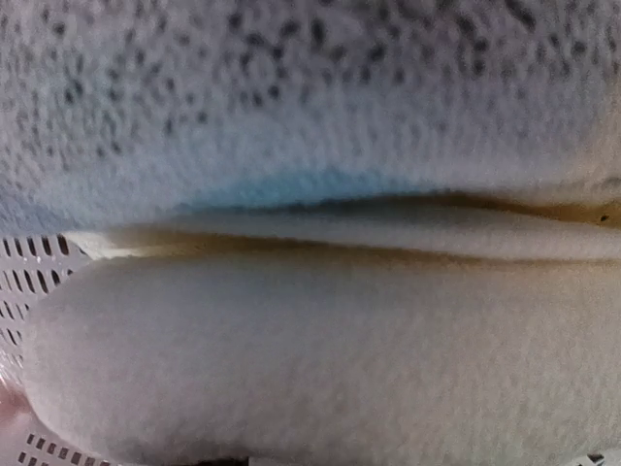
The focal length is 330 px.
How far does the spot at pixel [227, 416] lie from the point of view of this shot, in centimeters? 5.4
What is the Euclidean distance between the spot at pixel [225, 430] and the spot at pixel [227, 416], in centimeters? 0.3
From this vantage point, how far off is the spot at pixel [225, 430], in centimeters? 5.2
